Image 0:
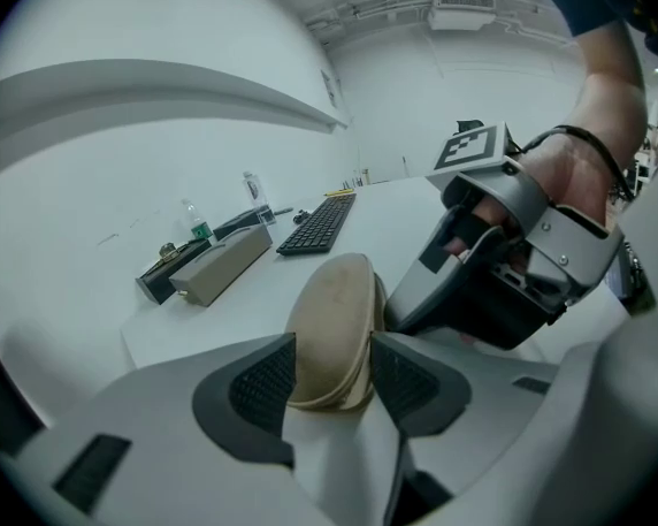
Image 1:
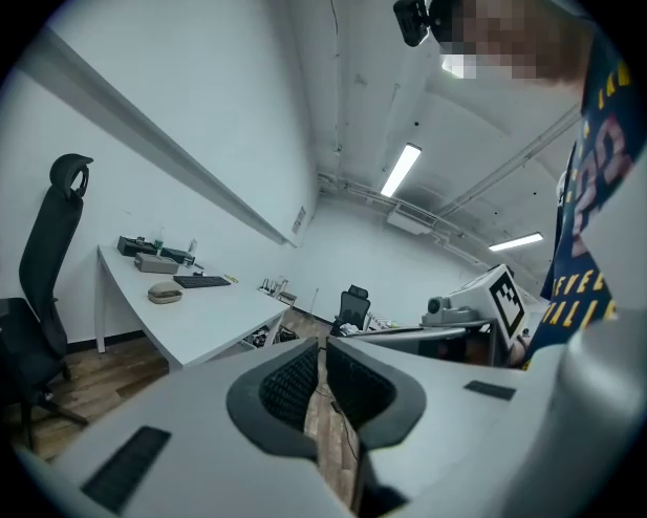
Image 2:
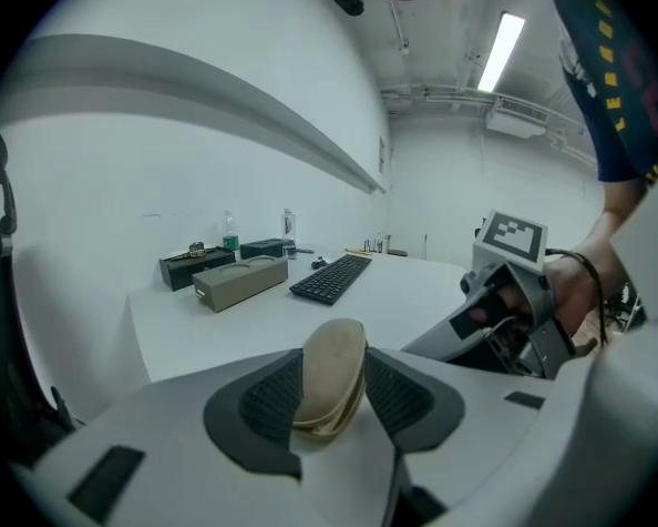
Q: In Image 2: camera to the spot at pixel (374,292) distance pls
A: 464 millimetres
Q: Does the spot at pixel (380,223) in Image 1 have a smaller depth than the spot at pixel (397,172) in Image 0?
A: nope
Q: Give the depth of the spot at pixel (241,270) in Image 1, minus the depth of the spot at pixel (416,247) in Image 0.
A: 1838 millimetres
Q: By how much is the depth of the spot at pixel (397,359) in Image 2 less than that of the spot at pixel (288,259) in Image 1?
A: 3608 millimetres
